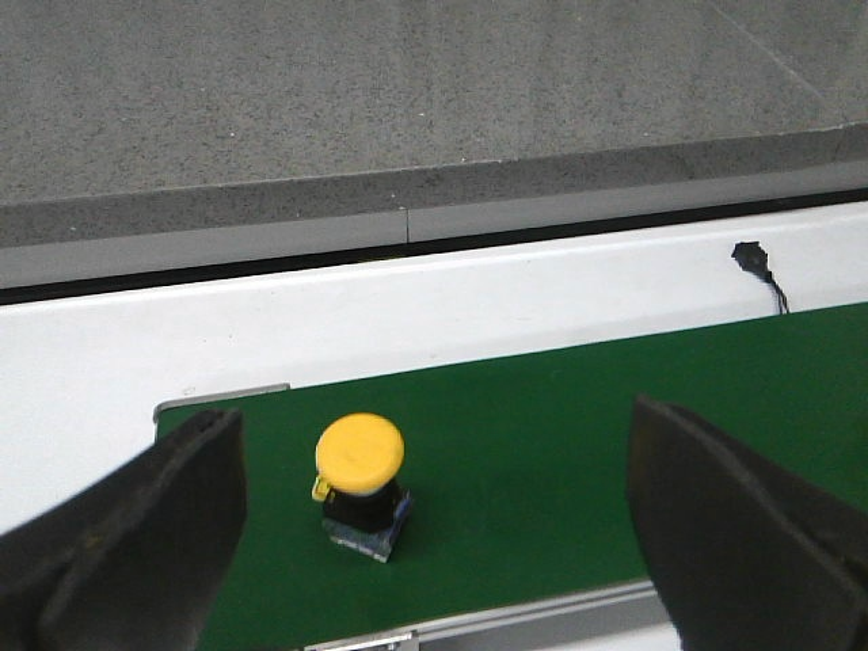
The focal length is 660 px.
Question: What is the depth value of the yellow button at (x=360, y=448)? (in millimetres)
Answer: approximately 281 millimetres

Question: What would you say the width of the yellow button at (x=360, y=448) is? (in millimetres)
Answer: approximately 36 millimetres

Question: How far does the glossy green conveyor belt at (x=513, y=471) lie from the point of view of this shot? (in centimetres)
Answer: approximately 36.6 centimetres

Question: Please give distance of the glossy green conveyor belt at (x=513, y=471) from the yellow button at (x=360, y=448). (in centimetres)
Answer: approximately 11.7 centimetres

